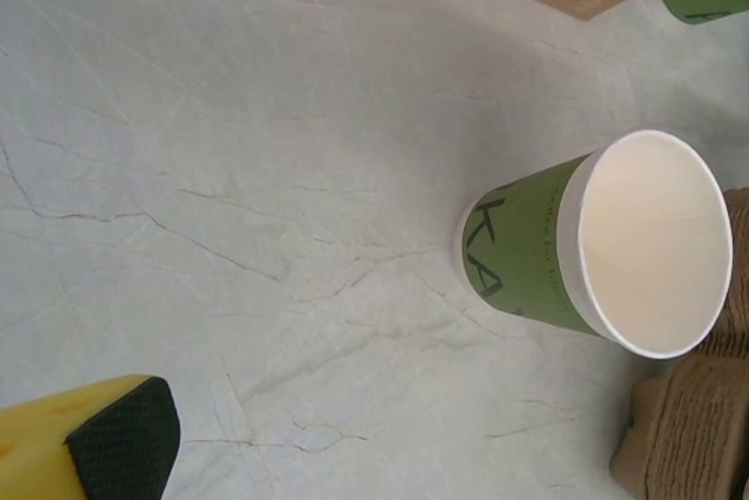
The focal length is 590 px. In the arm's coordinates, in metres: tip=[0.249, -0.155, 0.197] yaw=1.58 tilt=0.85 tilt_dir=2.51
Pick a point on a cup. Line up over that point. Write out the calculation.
Cup: at (607, 243)
Where the gripper would land: (214, 339)
Gap right in the picture ≈ 0.171 m
Gap up in the picture ≈ 0.042 m
Picture right, in the arm's axes = (cos(yaw), sin(yaw)) = (cos(1.58), sin(1.58)) = (-0.009, 1.000)
Picture up, in the arm's axes = (-sin(yaw), cos(yaw)) = (-1.000, -0.009)
Move = gap right * picture right + gap up * picture up = 0.171 * (-0.009, 1.000) + 0.042 * (-1.000, -0.009) = (-0.044, 0.171) m
New position = tip + move = (0.249, -0.155) + (-0.044, 0.171) = (0.205, 0.016) m
Length of the move = sqrt((-0.044)^2 + 0.171^2) = 0.177 m
Lined up to begin with (within 0.02 m)? 0.177 >= 0.02, so no
